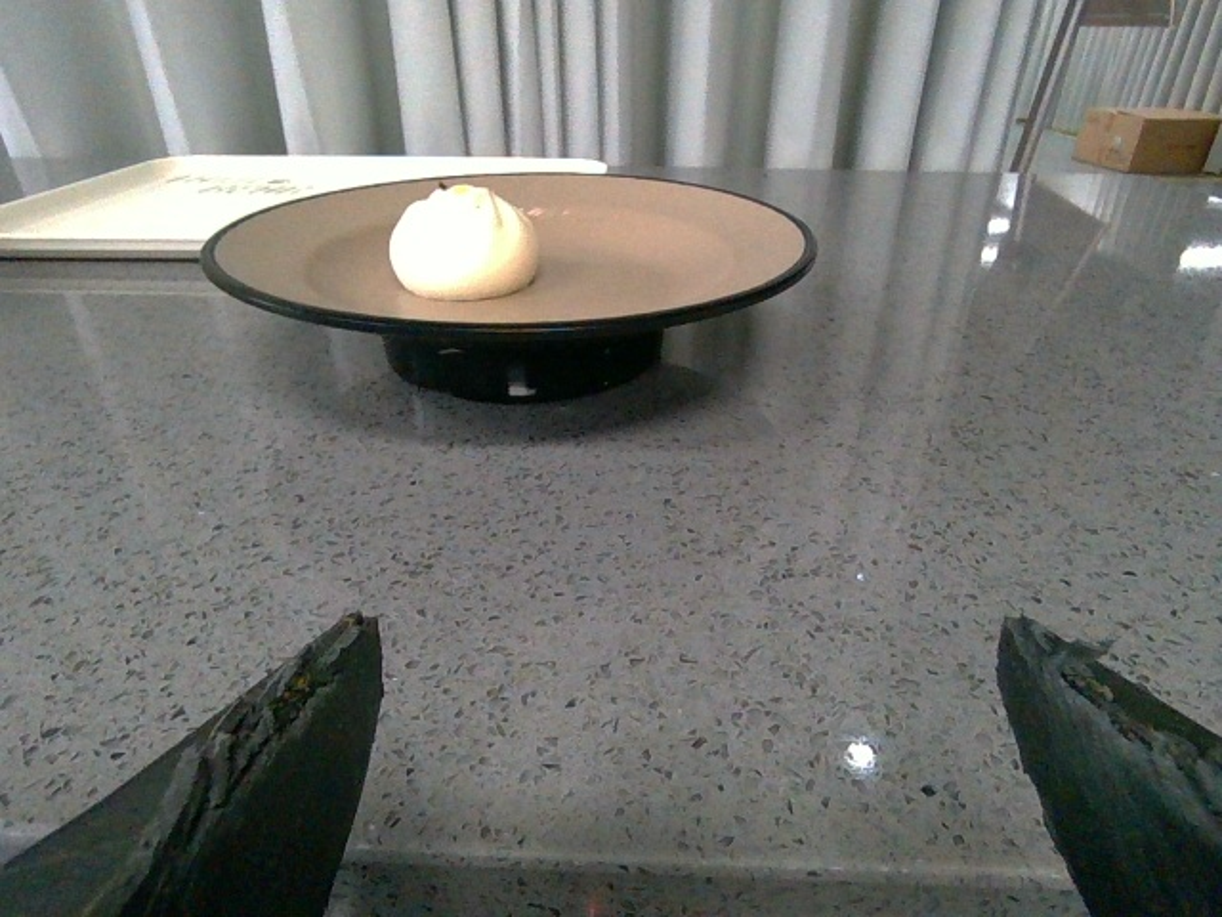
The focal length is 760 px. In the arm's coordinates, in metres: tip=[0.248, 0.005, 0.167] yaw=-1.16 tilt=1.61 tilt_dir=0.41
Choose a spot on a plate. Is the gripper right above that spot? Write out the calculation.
Plate: pixel (638, 253)
Spot straight below the gripper: (668, 881)
Offset right in the image ≈ 0.004 m
Offset up in the image ≈ 0.274 m
Image right, in the arm's axes = (cos(yaw), sin(yaw)) = (cos(-1.16), sin(-1.16)) = (0.399, -0.917)
Image up, in the arm's axes = (-sin(yaw), cos(yaw)) = (0.917, 0.399)
Move = offset right × image right + offset up × image up = 0.004 × (0.399, -0.917) + 0.274 × (0.917, 0.399) = (0.253, 0.106) m
New position = tip + move = (0.248, 0.005) + (0.253, 0.106) = (0.501, 0.111) m
Length of the move = √(0.253² + 0.106²) = 0.274 m
Lined up (within 0.02 m)? 0.274 ≥ 0.02, so no
